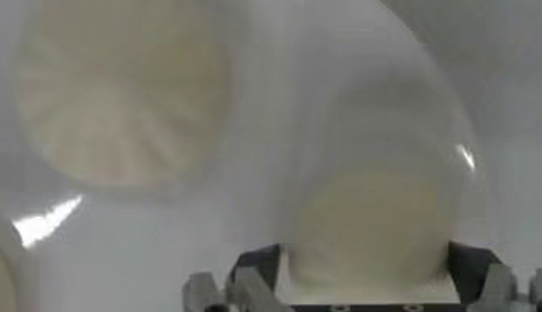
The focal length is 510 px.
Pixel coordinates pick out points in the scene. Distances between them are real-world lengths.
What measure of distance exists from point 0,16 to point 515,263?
0.857 ft

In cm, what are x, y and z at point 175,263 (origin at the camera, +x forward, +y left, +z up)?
(23.1, 4.1, -4.7)

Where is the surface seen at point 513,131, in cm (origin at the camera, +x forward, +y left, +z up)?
(25.0, -12.7, 1.3)

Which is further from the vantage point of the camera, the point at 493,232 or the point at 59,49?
the point at 493,232

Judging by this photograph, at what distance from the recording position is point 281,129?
22.8cm

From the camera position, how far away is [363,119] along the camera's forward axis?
0.734ft

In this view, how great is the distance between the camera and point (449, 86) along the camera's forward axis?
221 mm

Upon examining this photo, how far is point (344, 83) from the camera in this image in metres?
0.222

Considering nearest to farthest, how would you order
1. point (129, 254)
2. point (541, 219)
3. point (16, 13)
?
point (16, 13) < point (129, 254) < point (541, 219)

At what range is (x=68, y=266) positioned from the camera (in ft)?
0.740

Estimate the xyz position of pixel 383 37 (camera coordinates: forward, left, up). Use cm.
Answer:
(21.5, -4.9, 5.2)

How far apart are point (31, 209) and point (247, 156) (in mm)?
90

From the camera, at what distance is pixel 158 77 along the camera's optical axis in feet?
0.696

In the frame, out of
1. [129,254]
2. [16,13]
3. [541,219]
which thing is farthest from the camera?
[541,219]

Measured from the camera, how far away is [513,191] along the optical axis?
0.829 ft

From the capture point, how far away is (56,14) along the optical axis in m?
0.202

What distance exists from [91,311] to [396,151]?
14.8 cm

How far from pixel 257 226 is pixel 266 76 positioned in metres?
0.068

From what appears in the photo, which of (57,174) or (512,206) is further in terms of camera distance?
(512,206)

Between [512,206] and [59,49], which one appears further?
[512,206]

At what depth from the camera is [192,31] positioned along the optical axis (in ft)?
0.688

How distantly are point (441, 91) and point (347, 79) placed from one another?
43 mm

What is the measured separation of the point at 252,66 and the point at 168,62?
0.035 meters
